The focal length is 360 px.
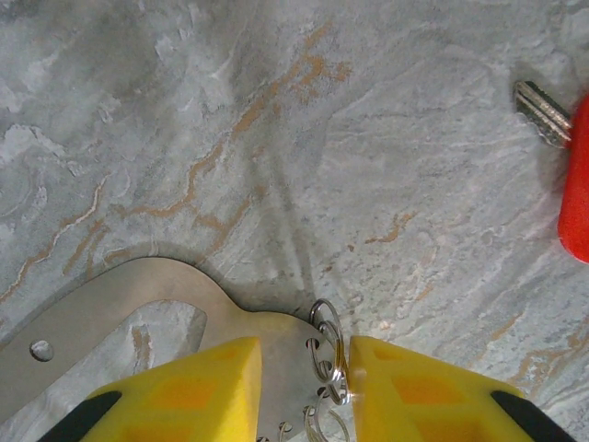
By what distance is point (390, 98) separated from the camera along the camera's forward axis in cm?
9.4

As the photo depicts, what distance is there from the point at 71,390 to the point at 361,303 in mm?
102

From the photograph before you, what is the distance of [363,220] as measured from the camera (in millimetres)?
103

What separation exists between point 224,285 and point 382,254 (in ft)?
0.158

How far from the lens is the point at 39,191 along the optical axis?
0.342ft

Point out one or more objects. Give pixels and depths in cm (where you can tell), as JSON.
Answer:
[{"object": "keyring", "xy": [111, 298]}, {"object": "red-headed key", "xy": [543, 112], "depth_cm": 9.2}]

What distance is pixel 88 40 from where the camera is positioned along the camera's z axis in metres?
0.094

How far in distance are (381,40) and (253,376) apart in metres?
0.087

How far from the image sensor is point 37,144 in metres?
0.101

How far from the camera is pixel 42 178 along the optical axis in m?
0.103

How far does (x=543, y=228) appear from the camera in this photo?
0.101m

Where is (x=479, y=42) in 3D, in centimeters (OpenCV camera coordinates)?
(4.6, -4.5, 9.0)

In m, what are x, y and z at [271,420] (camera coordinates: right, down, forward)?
(-0.009, 0.067, 0.121)

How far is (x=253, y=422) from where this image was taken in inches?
3.27
